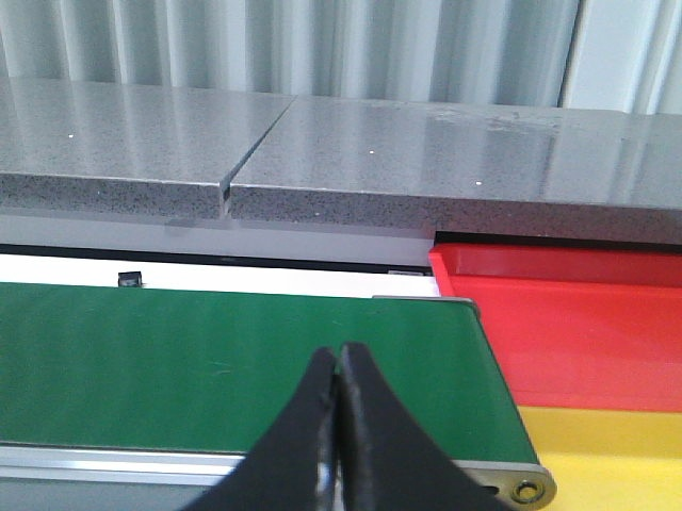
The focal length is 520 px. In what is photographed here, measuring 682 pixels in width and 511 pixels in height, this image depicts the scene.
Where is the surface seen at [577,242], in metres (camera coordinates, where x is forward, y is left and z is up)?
(0.551, -0.250, 0.001)

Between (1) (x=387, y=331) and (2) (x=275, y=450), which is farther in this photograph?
(1) (x=387, y=331)

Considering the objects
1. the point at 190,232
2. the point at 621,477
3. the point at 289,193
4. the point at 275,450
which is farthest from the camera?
the point at 190,232

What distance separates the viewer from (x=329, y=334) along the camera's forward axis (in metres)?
0.336

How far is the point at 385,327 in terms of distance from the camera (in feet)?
1.138

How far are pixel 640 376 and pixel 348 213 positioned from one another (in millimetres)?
288

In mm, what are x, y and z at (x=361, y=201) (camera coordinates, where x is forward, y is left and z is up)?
(527, -24, 42)

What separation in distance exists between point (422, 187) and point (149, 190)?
0.276 m

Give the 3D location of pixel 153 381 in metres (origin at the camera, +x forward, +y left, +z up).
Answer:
(0.289, 0.101, -0.076)

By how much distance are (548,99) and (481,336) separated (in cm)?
78.4

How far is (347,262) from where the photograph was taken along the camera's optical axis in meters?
0.575

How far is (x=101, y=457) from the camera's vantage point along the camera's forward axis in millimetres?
243

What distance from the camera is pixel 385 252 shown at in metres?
0.565

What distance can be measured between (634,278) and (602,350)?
0.149m

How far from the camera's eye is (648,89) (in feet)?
3.128

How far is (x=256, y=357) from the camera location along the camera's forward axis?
31.2cm

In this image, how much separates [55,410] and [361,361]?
227 mm

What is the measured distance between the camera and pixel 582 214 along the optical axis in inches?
20.57

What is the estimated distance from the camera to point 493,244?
55.4 centimetres

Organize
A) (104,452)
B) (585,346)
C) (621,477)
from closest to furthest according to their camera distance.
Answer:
(104,452)
(621,477)
(585,346)

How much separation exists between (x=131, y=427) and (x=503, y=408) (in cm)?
19.0

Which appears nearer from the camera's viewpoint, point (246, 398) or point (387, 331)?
point (246, 398)
